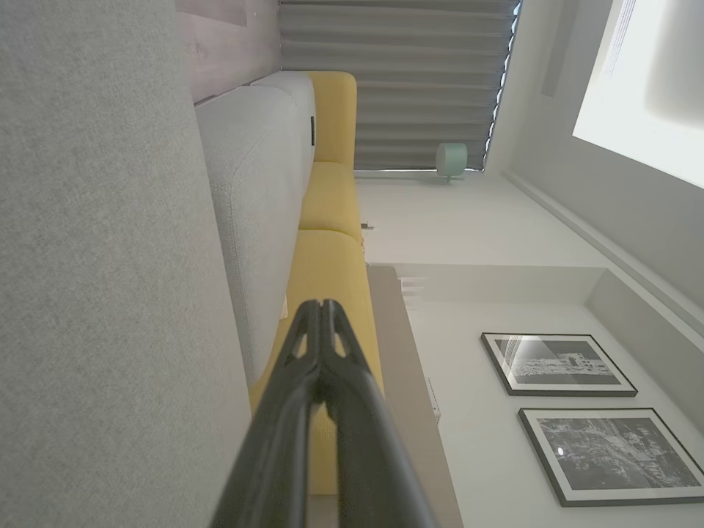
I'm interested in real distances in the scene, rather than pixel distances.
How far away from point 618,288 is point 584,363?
1.914ft

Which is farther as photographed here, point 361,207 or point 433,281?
point 361,207

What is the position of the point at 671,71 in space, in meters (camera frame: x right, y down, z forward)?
(1.815, -1.096, 2.143)

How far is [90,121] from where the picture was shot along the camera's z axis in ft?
0.563

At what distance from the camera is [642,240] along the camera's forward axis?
2316mm

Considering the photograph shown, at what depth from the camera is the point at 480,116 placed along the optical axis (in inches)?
147.38

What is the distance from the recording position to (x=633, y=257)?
2.357 meters

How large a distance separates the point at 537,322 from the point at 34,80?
8.125ft

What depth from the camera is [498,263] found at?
7.442 ft

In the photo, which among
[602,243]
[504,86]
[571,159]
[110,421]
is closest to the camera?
[110,421]

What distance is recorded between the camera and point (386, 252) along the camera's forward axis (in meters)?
2.309

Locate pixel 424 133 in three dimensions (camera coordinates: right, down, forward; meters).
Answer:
(0.733, -1.335, 3.783)

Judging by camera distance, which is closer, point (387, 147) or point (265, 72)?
point (265, 72)

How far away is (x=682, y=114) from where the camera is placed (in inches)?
81.50

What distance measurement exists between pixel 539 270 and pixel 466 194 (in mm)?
1271

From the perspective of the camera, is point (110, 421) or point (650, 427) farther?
point (650, 427)

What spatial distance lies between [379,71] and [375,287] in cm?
246.4

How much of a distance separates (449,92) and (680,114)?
1948mm

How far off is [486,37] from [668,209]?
2.217 m

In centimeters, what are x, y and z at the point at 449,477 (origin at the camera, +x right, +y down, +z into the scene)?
(29.0, 63.7, 106.2)

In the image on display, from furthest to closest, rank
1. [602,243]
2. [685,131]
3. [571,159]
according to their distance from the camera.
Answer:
1. [571,159]
2. [602,243]
3. [685,131]

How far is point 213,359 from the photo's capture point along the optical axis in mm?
352

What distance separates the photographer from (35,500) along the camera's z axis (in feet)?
0.438
